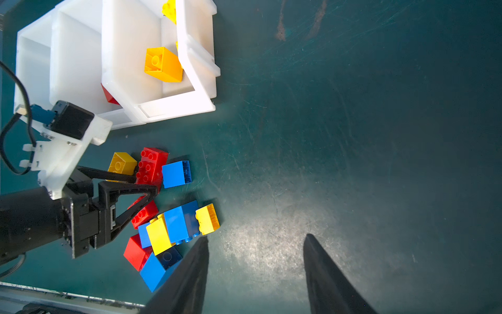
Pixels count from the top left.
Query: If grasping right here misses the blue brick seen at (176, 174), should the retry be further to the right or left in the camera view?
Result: Left
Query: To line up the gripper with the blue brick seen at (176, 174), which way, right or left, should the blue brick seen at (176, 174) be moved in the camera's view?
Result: Right
